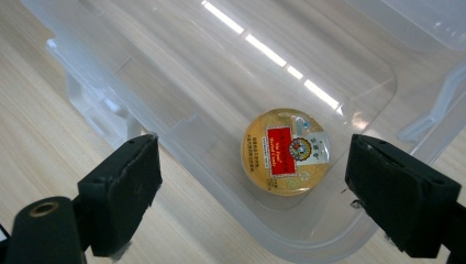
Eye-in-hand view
Tell me the distance from the viewpoint to the small round jar at pixel (287, 151).
a. 4 inches b. 2 inches c. 7 inches d. 13 inches
-> c
1.3 inches of clearance, enough for the small round jar at pixel (287, 151)?
a. No b. Yes
-> a
